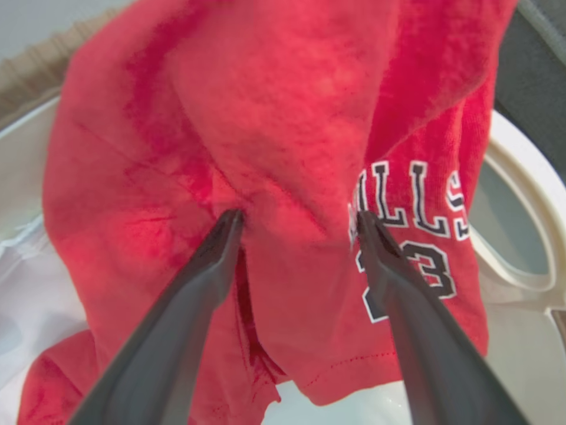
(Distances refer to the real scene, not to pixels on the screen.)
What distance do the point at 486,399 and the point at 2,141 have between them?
12.4 centimetres

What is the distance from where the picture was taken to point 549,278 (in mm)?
97

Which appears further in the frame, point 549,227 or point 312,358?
point 312,358

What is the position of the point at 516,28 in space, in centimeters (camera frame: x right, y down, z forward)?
(15.5, -12.2, 17.5)

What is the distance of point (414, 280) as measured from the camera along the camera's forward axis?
74 millimetres

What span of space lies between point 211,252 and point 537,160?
0.097m

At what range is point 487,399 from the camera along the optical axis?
50 millimetres

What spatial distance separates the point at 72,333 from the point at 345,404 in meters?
0.150

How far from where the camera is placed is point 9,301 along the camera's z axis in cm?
11.3

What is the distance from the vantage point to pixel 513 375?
0.419ft

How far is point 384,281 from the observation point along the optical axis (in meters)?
0.080

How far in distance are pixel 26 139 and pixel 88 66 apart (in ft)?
0.097

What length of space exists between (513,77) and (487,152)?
0.637ft

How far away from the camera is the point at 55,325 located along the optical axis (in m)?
0.135

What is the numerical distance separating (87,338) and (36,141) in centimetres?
10.0

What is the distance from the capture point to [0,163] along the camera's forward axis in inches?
3.05

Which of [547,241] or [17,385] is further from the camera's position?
[17,385]

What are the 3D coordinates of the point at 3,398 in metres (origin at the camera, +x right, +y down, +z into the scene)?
(-0.131, 0.087, 0.132)

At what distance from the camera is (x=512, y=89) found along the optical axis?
21.8 cm

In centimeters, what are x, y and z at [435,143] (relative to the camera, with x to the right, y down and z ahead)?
(4.7, -2.1, 8.5)

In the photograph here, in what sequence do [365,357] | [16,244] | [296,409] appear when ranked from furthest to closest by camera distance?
[296,409]
[365,357]
[16,244]

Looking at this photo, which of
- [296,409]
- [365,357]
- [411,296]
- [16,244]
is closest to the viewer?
[411,296]

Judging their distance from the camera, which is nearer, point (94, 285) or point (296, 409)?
point (94, 285)
